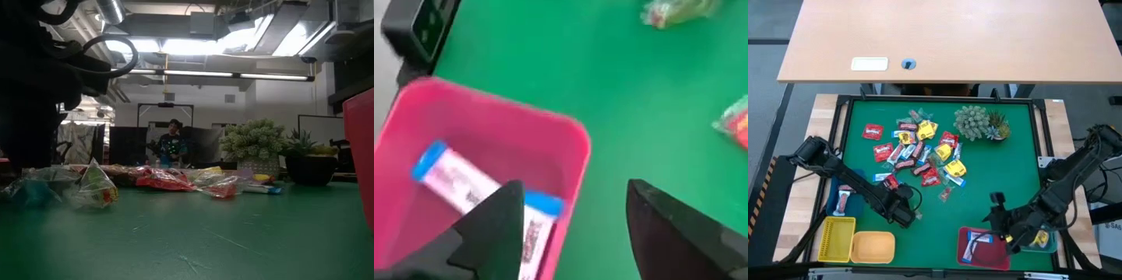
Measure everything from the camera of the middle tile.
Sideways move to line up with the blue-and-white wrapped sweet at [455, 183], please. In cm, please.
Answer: left by 7.3 cm
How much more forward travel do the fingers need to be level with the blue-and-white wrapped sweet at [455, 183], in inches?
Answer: 5.6 in
